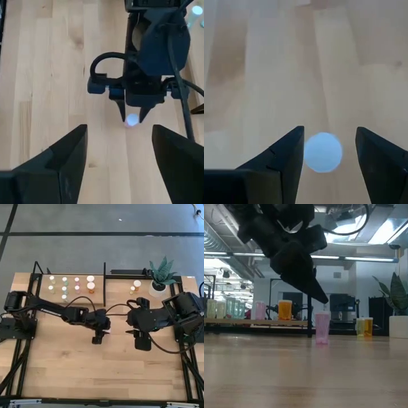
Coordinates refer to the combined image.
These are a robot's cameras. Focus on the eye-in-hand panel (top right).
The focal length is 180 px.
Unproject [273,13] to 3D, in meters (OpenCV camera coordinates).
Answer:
(-0.047, -0.128, 0.267)

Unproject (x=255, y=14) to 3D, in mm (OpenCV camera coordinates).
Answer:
(-74, -127, 270)

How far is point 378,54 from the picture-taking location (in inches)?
8.60

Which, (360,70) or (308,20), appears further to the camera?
(308,20)

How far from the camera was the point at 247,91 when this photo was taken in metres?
0.220

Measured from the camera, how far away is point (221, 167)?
189mm

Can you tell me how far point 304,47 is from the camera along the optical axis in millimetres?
236

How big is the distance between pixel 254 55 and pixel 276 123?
0.098m

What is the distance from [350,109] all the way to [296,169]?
127mm

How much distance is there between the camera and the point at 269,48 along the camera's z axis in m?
0.242

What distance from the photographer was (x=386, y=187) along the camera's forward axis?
6.8 centimetres

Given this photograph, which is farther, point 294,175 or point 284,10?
point 284,10

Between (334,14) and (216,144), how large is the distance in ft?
0.728

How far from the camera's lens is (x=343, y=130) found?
0.617 ft

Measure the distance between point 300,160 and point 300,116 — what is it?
0.110 meters

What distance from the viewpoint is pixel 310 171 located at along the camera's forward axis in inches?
6.95

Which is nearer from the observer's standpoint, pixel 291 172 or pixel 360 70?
pixel 291 172
